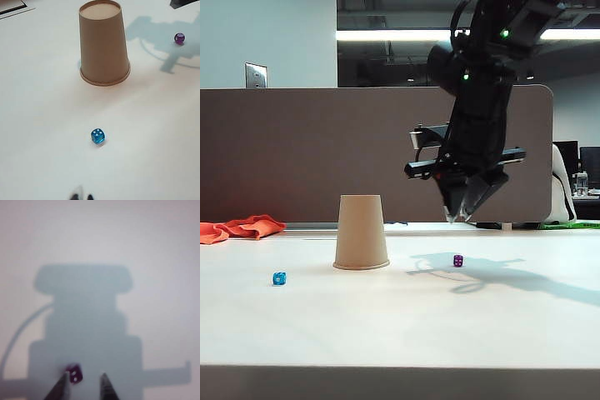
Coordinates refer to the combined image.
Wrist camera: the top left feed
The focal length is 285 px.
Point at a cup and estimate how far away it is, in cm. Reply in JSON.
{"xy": [104, 42], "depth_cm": 34.9}
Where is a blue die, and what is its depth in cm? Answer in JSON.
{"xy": [97, 136], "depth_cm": 31.1}
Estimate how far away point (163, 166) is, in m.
0.29
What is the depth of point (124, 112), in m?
0.35
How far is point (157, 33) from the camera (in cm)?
47.7
